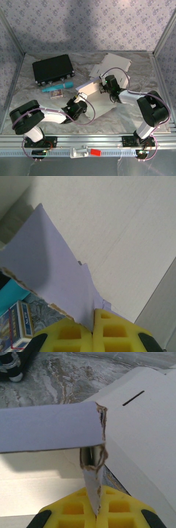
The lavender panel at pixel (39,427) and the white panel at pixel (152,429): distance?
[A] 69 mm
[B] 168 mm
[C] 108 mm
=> B
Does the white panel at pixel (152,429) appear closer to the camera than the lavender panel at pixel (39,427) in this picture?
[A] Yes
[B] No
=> B
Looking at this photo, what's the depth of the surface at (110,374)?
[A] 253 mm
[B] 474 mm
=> A
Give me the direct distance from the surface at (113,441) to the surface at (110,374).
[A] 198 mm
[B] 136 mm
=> B
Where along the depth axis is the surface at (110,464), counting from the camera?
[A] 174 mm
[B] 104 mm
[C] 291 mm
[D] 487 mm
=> A
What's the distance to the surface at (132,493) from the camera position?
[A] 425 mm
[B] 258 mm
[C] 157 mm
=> C
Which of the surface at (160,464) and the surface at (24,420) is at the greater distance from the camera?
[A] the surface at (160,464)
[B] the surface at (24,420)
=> A
